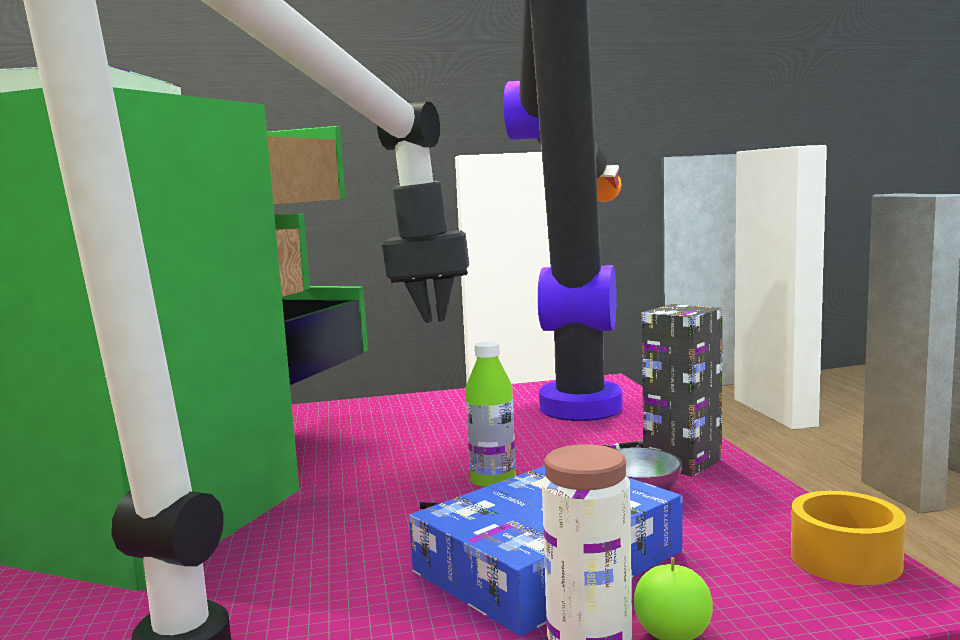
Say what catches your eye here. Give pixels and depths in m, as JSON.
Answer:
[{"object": "box", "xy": [683, 383], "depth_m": 0.941}, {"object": "bottle", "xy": [490, 418], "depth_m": 0.937}]

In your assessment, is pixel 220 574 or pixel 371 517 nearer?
pixel 220 574

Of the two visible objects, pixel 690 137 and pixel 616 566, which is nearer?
pixel 616 566

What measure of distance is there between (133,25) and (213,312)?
2.46 m

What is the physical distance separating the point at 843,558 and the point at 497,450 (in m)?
0.39

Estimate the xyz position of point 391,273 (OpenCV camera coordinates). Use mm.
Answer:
(-110, -58, 992)

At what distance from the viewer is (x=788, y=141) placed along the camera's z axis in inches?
143.33

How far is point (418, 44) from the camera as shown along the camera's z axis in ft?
10.22

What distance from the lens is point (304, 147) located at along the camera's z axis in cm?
100.1

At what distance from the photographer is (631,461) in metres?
0.94

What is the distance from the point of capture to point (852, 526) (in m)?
0.77

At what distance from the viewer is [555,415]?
1202mm

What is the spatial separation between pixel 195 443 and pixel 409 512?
0.798 feet

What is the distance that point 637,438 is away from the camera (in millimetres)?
1100

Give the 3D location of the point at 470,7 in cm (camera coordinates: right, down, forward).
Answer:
(-3.8, -123.8, 314.9)

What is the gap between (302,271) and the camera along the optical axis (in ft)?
3.28

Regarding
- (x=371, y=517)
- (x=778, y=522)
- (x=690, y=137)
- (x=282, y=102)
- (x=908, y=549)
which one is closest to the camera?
(x=778, y=522)

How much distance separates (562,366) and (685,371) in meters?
0.30
